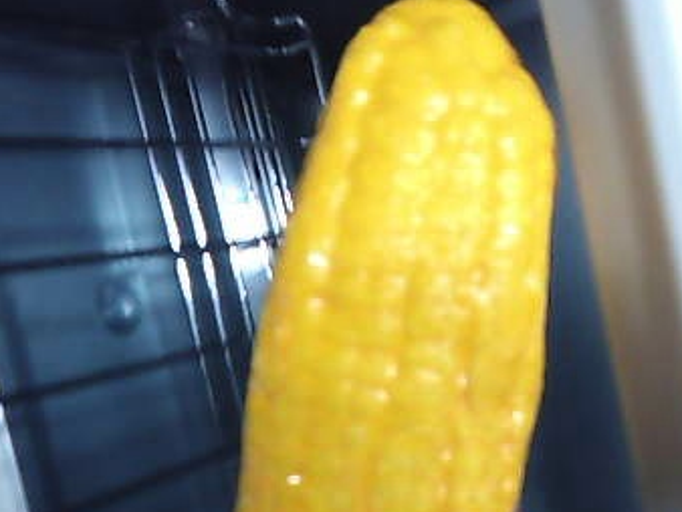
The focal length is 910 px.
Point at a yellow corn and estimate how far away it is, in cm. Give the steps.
Pixel: (398, 363)
Opposite edges: (247, 417), (526, 450)
Size in the image = sqrt((526 - 247)^2 + (450 - 417)^2) = 281 px
Real size: about 3.3 cm
Distance = focal length * real size / size in the image = 910 * 3.3 / 281 = 10.7 cm
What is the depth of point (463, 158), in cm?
10.3
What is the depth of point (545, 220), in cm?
10.8
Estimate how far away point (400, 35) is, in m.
0.106
